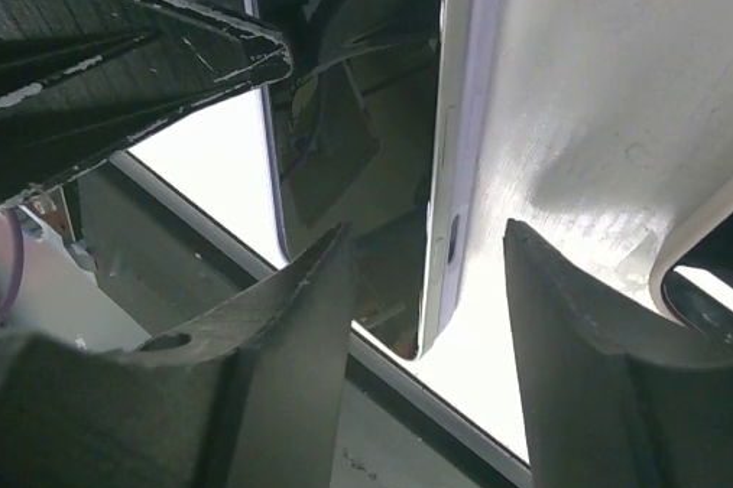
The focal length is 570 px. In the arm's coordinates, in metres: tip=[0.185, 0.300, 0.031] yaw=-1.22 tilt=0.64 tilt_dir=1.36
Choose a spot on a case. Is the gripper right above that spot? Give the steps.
Case: at (485, 29)
Going straight down, the gripper lands at: (458, 205)
Gap right in the image ≈ 0.002 m
Gap up in the image ≈ 0.050 m
Image right, in the arm's axes = (cos(yaw), sin(yaw)) = (cos(-1.22), sin(-1.22)) = (0.344, -0.939)
Image up, in the arm's axes = (-sin(yaw), cos(yaw)) = (0.939, 0.344)
Move = gap right × image right + gap up × image up = 0.002 × (0.344, -0.939) + 0.050 × (0.939, 0.344) = (0.048, 0.015) m
New position = tip + move = (0.185, 0.300) + (0.048, 0.015) = (0.233, 0.315) m
Length of the move = √(0.048² + 0.015²) = 0.050 m
Lined up (within 0.02 m)? 0.050 ≥ 0.02, so no
